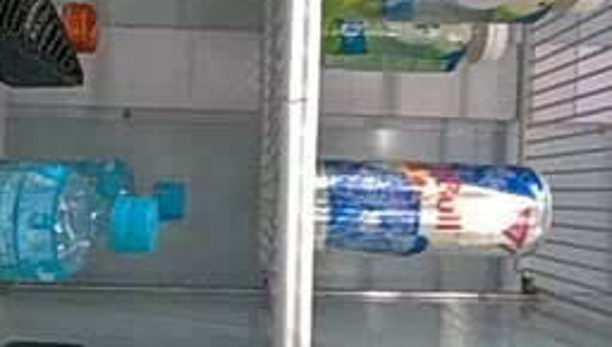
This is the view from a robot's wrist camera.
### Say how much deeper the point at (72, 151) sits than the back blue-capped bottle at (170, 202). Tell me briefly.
It's 135mm deeper.

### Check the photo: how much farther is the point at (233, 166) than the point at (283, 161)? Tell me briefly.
The point at (233, 166) is 334mm farther back.

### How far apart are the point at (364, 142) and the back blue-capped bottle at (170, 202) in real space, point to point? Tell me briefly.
Best guess: 256mm.

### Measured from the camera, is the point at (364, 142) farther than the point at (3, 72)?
yes

